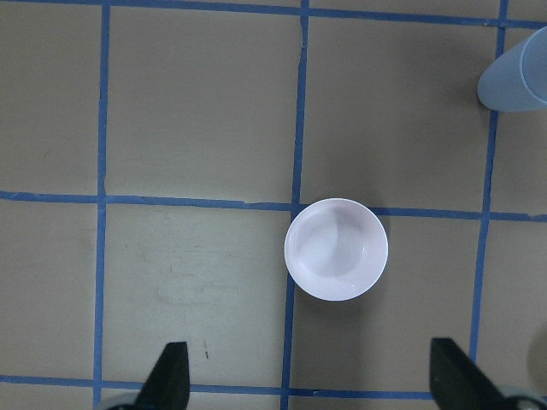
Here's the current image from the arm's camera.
Ranking the point at <385, 212> and the point at <510, 90> by depth, the farther comes out as the point at <385, 212>.
The point at <523, 365> is at a depth of 51.7 cm.
The point at <510, 35> is at a depth of 48.8 cm.
The distance from the camera to the point at <120, 32> is 48.2 cm.
The z-distance from the camera to the point at <460, 135> is 49.6 cm.
In camera coordinates, the point at <485, 276> has a depth of 50.8 cm.
